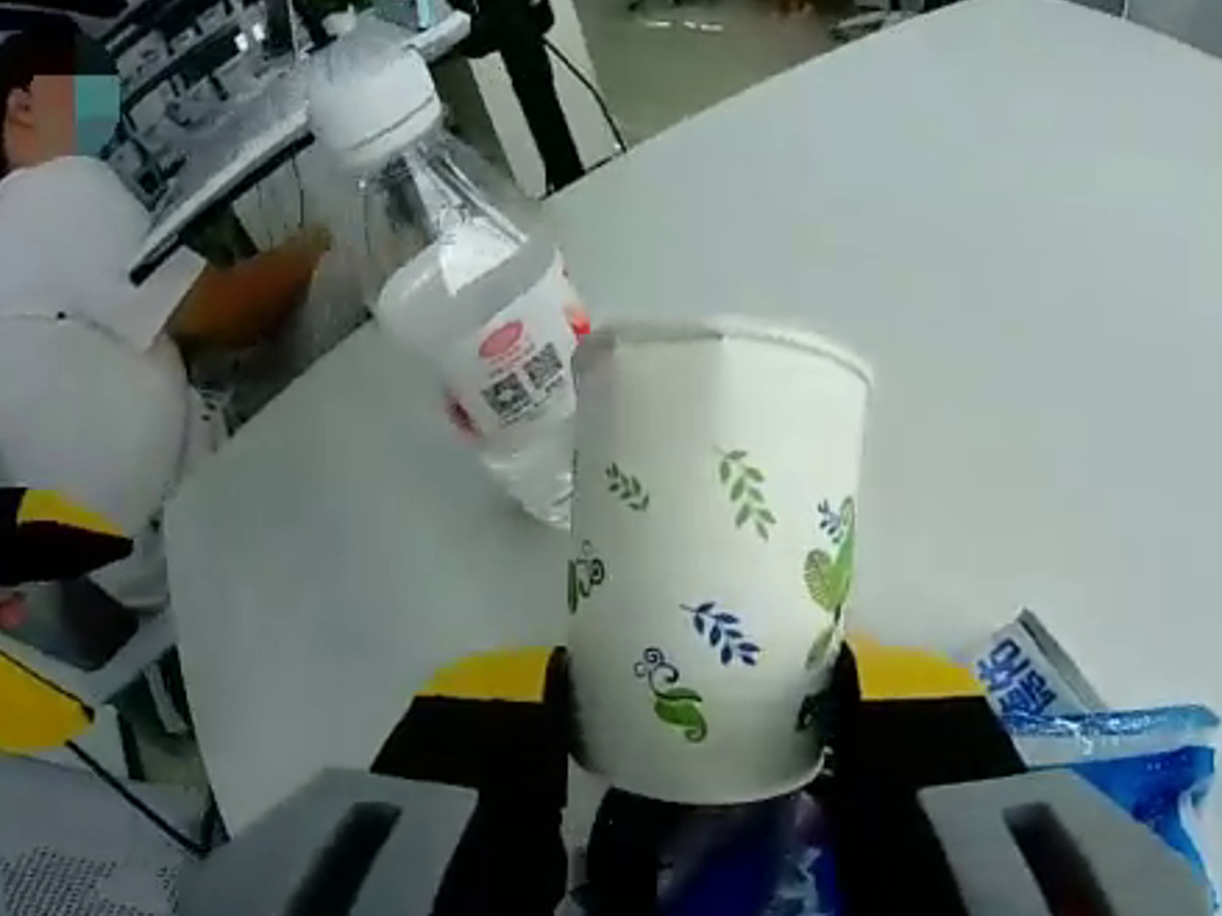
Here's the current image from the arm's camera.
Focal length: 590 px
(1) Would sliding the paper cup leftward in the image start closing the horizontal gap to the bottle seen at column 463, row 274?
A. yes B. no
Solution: A
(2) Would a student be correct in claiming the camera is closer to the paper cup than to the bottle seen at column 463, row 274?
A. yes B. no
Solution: A
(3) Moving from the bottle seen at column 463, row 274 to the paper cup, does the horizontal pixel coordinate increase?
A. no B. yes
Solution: B
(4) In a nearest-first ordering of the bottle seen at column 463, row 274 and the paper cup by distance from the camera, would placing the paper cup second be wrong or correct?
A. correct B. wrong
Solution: B
